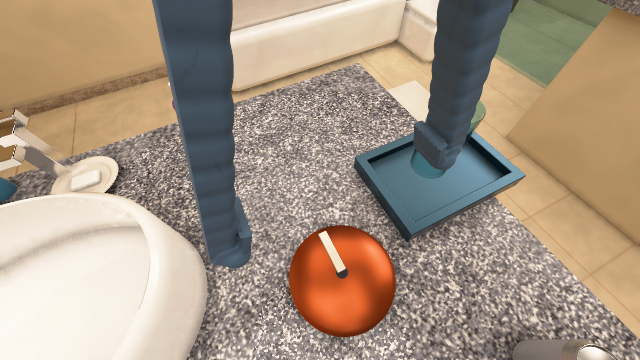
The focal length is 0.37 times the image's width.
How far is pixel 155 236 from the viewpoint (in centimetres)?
35.4

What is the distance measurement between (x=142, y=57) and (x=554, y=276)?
2.870 metres

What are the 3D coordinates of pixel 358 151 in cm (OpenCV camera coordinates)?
(9.2, -6.8, 60.1)

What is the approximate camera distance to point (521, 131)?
1630 millimetres

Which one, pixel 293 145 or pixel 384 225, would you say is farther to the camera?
pixel 293 145

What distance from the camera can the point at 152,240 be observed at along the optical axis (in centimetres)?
34.8

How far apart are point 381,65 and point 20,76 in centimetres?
287.0

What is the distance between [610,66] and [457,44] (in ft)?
5.461

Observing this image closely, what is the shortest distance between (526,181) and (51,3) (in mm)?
3329

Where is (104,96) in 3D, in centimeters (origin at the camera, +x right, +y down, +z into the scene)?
(-186.5, -72.3, 217.3)

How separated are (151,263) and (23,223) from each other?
0.311 metres

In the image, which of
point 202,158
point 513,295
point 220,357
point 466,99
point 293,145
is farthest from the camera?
point 293,145

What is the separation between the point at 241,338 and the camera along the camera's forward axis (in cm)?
40.0

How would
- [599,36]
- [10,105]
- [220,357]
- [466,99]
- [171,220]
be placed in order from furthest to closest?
1. [10,105]
2. [599,36]
3. [171,220]
4. [220,357]
5. [466,99]

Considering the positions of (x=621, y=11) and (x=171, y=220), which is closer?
(x=171, y=220)

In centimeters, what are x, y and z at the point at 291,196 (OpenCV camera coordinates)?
(-6.1, 3.5, 54.0)

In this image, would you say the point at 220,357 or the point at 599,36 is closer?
the point at 220,357

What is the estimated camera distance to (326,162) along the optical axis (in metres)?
0.587

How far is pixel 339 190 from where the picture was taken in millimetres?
544

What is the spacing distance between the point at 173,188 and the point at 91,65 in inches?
92.31

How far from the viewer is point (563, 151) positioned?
145.7 centimetres

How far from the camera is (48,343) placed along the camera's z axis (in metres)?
0.401

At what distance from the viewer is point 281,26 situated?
1.871 m
